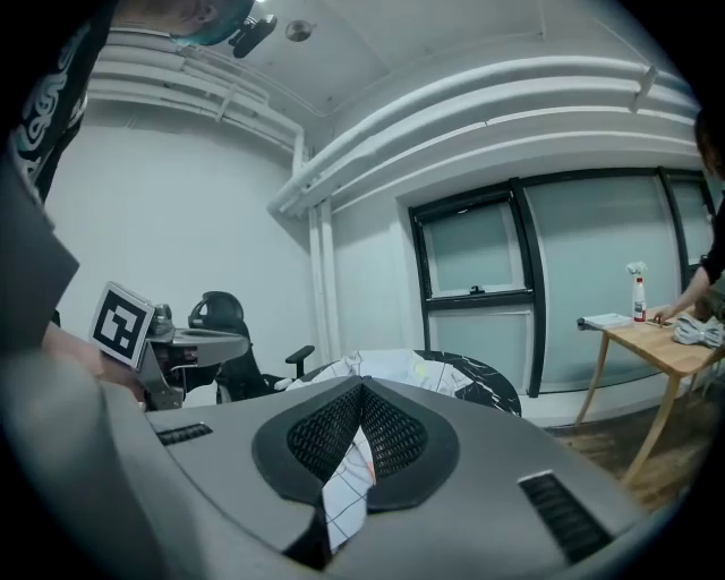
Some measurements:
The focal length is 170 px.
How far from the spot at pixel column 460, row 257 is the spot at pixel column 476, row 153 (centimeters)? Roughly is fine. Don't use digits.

seventy-nine centimetres

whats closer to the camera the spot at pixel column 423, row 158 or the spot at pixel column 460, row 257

the spot at pixel column 423, row 158

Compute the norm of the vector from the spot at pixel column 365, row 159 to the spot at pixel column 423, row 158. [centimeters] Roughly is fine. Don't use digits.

forty-five centimetres

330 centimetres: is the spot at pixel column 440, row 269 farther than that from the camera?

nope

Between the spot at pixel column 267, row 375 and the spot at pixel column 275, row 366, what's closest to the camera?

the spot at pixel column 267, row 375

